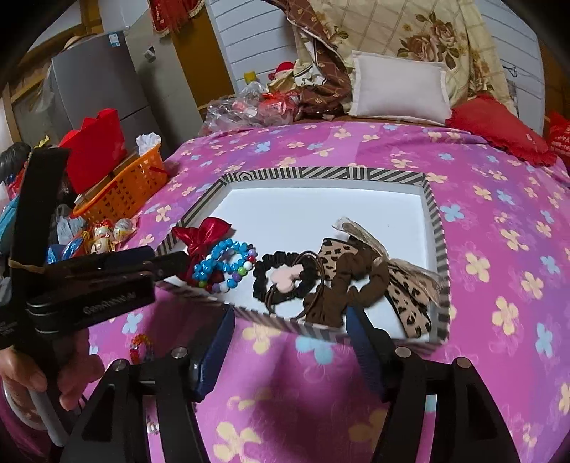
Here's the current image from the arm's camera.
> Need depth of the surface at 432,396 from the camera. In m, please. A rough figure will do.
0.11m
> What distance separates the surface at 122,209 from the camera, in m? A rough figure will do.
0.44m
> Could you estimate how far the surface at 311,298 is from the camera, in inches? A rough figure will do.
7in
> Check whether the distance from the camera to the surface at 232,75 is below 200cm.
Yes
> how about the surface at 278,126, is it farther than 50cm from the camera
Yes
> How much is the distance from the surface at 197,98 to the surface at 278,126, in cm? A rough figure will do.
92cm
